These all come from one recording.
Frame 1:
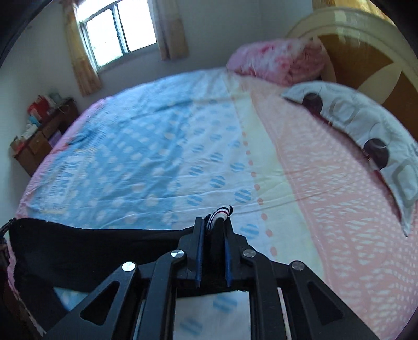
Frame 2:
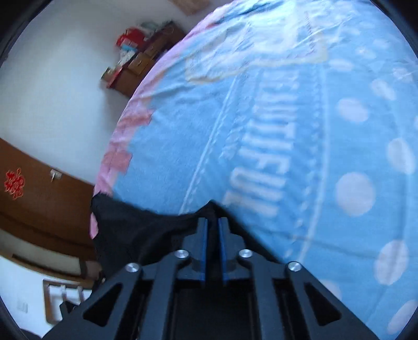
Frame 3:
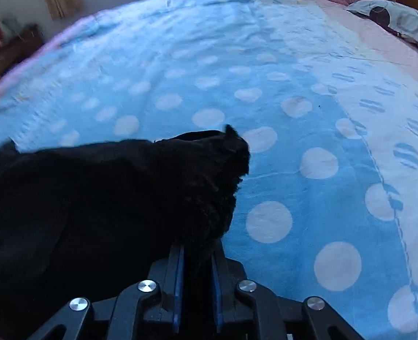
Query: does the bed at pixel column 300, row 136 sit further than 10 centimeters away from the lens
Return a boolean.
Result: True
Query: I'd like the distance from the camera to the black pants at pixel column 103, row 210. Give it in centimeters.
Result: 11.8 centimeters.
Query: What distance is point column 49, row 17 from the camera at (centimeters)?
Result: 151.2 centimeters.
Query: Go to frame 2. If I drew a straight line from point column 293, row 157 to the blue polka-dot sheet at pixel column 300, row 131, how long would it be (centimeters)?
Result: 2.6 centimeters.
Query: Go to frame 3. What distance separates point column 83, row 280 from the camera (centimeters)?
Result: 10.0 centimeters.
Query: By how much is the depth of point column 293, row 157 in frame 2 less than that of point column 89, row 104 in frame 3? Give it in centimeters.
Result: 17.2 centimeters.
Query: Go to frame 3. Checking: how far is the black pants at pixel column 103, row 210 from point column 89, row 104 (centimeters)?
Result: 23.7 centimeters.
